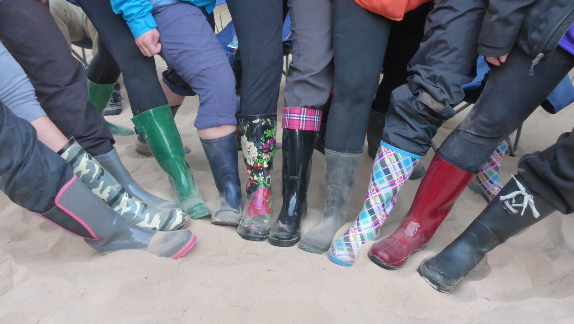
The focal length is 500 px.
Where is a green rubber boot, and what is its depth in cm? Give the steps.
Location: (172, 157)
Edges: (149, 110), (200, 217)
Span in the image = sqrt((200 - 149)^2 + (217 - 110)^2) = 119 px
Physical span ≈ 36.2 cm
Depth = focal length * physical span / span in the image = 500 * 36.2 / 119 = 152.1 cm
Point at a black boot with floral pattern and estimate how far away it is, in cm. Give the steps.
Location: (258, 173)
Edges: (255, 239), (259, 114)
Span in the image = sqrt((259 - 255)^2 + (239 - 114)^2) = 125 px
Physical span ≈ 36.5 cm
Depth = focal length * physical span / span in the image = 500 * 36.5 / 125 = 146.0 cm
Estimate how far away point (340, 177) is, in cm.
142.5
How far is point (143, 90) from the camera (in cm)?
149.2
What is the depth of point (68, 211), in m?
1.22
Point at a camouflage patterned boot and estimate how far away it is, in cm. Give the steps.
Location: (119, 193)
Edges: (59, 151), (175, 229)
Span in the image = sqrt((175 - 59)^2 + (229 - 151)^2) = 140 px
Physical span ≈ 38.5 cm
Depth = focal length * physical span / span in the image = 500 * 38.5 / 140 = 137.5 cm
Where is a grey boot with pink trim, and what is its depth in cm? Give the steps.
Location: (111, 225)
Edges: (56, 205), (186, 252)
Span in the image = sqrt((186 - 56)^2 + (252 - 205)^2) = 138 px
Physical span ≈ 35.2 cm
Depth = focal length * physical span / span in the image = 500 * 35.2 / 138 = 127.5 cm
